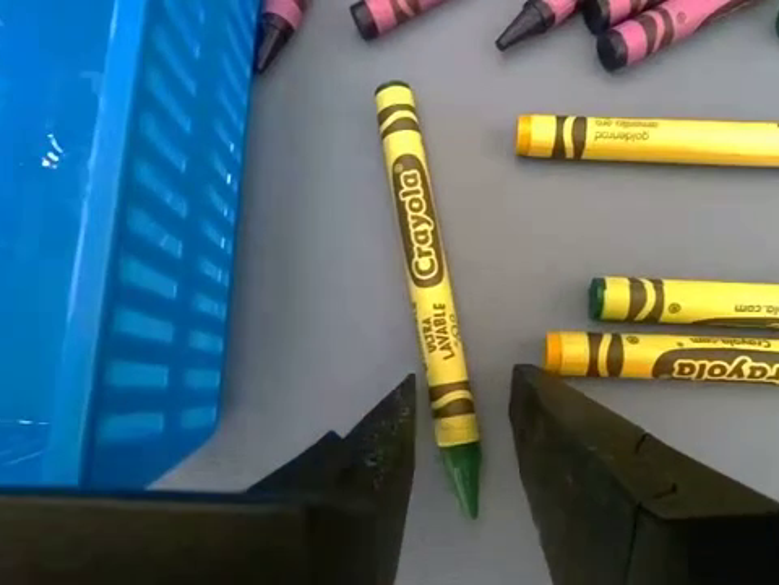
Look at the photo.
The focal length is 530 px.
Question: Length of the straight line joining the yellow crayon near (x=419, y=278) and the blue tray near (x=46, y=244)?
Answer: 90 mm

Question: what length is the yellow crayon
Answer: 92 mm

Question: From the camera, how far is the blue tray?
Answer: 123 mm

